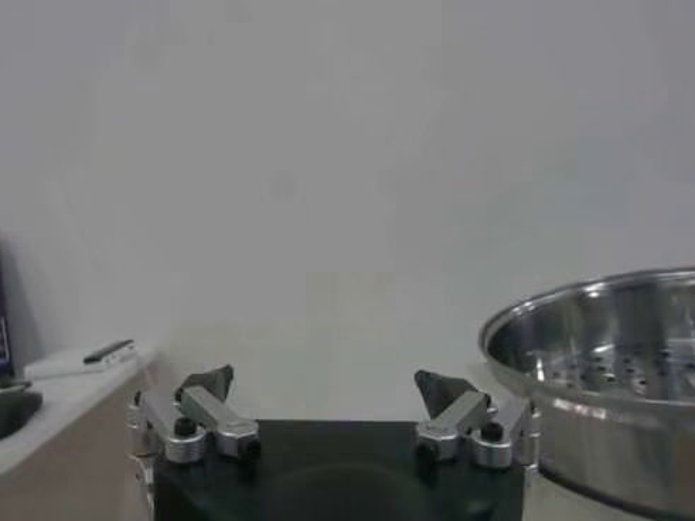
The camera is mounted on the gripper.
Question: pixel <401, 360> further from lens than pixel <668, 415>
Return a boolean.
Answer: True

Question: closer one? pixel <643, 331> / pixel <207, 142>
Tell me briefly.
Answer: Pixel <643, 331>, I think.

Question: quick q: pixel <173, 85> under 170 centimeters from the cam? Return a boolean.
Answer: True

